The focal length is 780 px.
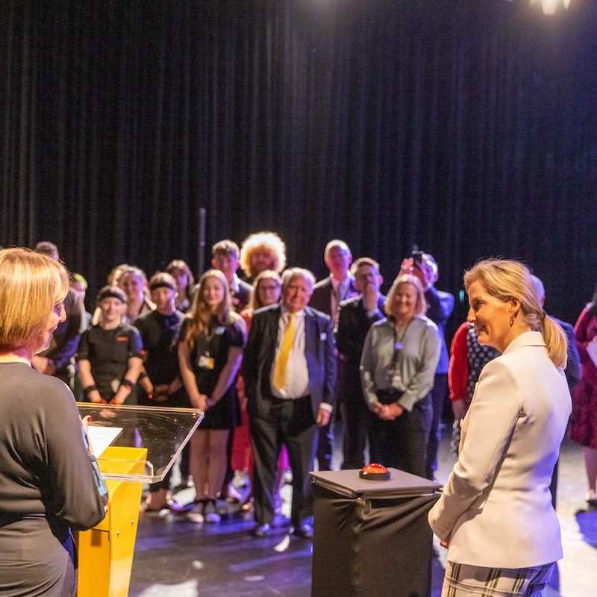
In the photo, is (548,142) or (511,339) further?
(548,142)

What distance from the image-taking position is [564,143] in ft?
28.1

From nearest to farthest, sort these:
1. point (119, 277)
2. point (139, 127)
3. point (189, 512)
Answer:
1. point (189, 512)
2. point (119, 277)
3. point (139, 127)

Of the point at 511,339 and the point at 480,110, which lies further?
the point at 480,110

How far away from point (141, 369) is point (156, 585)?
161cm

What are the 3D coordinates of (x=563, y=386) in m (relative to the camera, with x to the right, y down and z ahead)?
(0.69, 0.23, 2.02)

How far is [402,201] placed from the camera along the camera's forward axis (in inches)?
355

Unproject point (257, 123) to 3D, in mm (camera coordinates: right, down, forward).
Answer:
(-465, -2003, 8883)

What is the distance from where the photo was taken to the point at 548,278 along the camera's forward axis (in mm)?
8734

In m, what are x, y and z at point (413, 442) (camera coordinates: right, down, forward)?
(0.66, 0.83, 4.46)

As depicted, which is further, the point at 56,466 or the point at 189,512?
the point at 189,512

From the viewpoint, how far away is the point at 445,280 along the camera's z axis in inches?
354

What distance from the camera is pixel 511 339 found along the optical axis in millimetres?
2049

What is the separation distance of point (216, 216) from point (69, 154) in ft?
5.75

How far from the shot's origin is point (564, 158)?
8578 mm

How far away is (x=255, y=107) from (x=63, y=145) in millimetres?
2170

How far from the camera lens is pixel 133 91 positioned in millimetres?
8523

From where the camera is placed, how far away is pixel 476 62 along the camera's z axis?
348 inches

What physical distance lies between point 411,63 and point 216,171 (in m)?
2.54

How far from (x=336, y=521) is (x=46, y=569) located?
1.58m

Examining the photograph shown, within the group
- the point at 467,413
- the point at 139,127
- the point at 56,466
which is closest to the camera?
the point at 56,466

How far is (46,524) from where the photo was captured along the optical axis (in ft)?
5.32

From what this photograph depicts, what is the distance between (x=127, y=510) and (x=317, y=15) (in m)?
7.36
